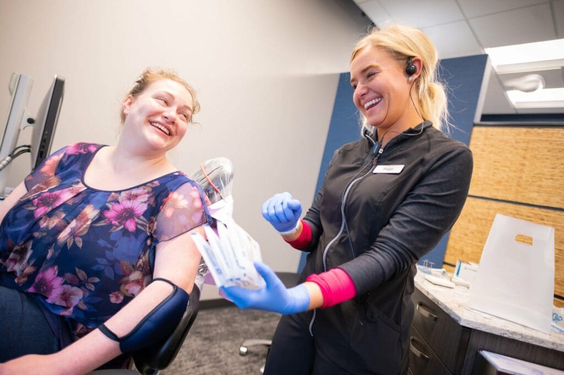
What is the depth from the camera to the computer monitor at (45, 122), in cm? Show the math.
Edges: (57, 75), (33, 169)
True size parallel to the image plane ≈ 40.5 cm
Size in the image = √((57 − 33)² + (169 − 75)²) = 97 px
Focal length ≈ 310 px
Distance = focal length × true size / size in the image = 310 × 40.5 / 97 = 129.4 cm
